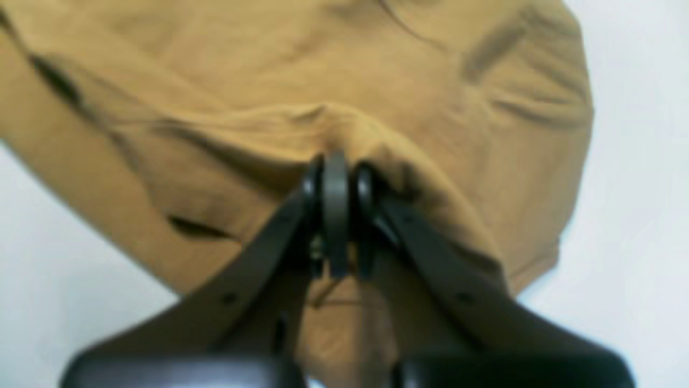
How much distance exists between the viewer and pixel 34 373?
17.0 cm

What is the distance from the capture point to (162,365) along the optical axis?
0.036 m

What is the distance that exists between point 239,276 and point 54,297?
0.190 meters

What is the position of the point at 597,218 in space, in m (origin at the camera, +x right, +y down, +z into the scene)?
(0.170, 0.016, 0.197)

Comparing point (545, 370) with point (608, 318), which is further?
point (608, 318)

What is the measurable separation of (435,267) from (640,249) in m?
0.218

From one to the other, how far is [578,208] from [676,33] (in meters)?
0.166

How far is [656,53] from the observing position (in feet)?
0.712

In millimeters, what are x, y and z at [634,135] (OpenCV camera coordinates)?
(204, -41, 205)

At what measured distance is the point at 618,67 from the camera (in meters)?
0.214

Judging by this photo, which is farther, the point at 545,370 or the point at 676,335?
the point at 676,335

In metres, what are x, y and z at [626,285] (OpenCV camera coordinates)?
(0.183, 0.059, 0.189)

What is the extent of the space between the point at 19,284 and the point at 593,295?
357mm

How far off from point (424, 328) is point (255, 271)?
0.124 feet

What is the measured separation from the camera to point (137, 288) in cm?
17.1

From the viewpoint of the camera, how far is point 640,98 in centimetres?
21.0

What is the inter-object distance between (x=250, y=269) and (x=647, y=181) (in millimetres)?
266

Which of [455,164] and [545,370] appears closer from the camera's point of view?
[545,370]

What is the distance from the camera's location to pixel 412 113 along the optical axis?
180mm

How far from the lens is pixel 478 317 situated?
0.052 meters

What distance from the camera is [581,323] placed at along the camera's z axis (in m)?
0.186
